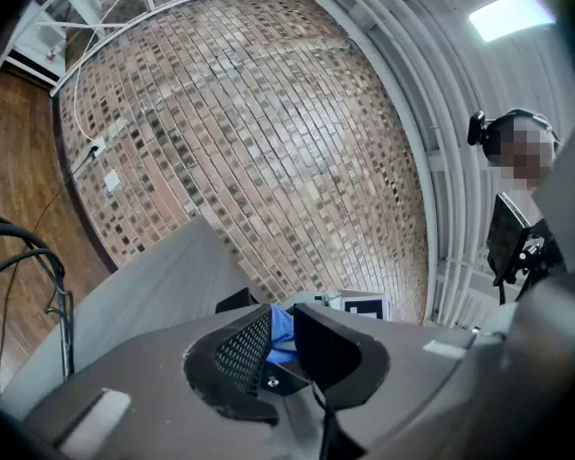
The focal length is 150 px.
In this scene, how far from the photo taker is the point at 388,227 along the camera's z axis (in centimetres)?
110.8

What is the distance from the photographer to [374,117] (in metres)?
0.877

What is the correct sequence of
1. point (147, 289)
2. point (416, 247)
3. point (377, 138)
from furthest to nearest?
point (416, 247)
point (377, 138)
point (147, 289)

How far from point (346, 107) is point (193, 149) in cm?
96.8

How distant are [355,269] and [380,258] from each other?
27.9cm

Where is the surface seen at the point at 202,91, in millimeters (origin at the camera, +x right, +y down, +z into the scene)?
(-440, -727, 552)

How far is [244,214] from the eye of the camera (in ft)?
2.492

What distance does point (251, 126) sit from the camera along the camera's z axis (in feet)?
2.214

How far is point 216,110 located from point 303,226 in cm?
78.9

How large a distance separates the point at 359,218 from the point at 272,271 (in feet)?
2.206

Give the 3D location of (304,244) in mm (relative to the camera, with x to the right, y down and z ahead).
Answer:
(99, 87, 898)

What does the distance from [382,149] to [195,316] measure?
136.1 centimetres

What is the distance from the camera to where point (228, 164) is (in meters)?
0.684

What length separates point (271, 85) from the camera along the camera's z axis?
0.649m

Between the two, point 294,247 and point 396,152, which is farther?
point 396,152

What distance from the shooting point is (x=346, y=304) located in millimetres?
193

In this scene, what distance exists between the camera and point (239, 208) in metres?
0.746

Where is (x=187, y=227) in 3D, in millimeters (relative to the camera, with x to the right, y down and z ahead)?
(-281, -5, 378)

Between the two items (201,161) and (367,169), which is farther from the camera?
(367,169)

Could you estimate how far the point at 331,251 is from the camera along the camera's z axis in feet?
3.174

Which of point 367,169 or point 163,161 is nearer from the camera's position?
point 163,161

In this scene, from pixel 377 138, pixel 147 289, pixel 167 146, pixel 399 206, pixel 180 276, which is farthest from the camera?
pixel 399 206

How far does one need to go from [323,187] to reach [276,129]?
419mm
